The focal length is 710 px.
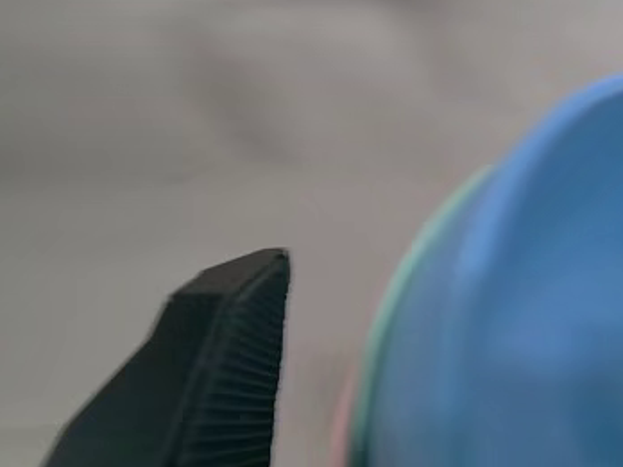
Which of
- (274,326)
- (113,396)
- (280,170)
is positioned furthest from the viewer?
(280,170)

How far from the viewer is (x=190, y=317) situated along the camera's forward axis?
7.7 centimetres

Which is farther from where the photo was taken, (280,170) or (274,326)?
(280,170)

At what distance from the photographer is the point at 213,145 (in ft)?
0.784

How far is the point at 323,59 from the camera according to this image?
0.876 ft

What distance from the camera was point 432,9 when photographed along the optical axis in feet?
0.950

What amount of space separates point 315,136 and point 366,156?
1.9 cm

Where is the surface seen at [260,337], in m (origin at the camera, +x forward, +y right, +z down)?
(0.085, -0.006, 0.012)

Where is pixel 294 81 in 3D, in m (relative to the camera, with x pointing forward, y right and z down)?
(0.259, -0.006, -0.056)

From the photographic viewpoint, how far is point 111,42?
0.260 meters

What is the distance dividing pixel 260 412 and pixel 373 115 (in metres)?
0.185

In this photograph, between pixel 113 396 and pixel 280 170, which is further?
pixel 280 170

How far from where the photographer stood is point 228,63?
0.852ft

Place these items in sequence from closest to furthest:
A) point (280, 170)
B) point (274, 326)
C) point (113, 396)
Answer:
point (113, 396)
point (274, 326)
point (280, 170)

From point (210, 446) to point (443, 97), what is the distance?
218mm

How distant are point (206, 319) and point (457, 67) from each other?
22.2 centimetres

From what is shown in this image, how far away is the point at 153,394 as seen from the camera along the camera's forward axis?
0.068 m

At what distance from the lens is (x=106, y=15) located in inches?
10.50

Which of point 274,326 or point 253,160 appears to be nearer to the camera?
point 274,326

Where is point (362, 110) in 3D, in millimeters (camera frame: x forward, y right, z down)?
(256, 19, -45)

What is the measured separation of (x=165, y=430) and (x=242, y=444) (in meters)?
0.014

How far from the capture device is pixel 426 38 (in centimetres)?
28.0

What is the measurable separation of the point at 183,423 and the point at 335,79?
212mm
